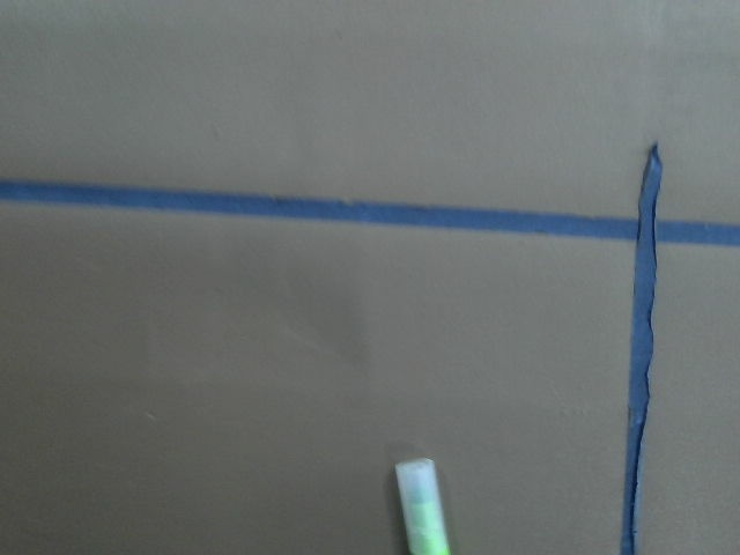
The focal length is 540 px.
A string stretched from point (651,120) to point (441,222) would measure one hundred six millimetres.
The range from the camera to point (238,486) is two hundred thirty-eight millimetres.
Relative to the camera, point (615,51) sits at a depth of two hundred forty-four millimetres.
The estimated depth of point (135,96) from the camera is two hundred forty-seven millimetres.
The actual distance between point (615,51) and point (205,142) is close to one hundred ninety-two millimetres.
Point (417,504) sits two hundred thirty-five millimetres from the camera.
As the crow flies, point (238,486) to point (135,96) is one hundred eighty-three millimetres.
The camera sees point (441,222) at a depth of two hundred forty-two millimetres.
